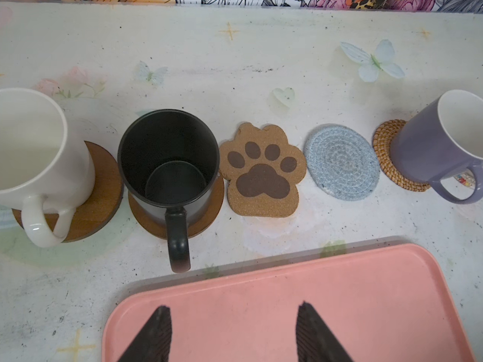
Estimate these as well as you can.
State the distance between the gripper fingertips and the pink tray at pixel (391,290).
Approx. 28.4 centimeters.
Which way should the end effector shift to line up with the paw-shaped coaster at pixel (261,170), left or right?
Right.
How far must I push the gripper forward so the fingertips line up with the paw-shaped coaster at pixel (261,170)?
Approx. 23.0 centimeters.
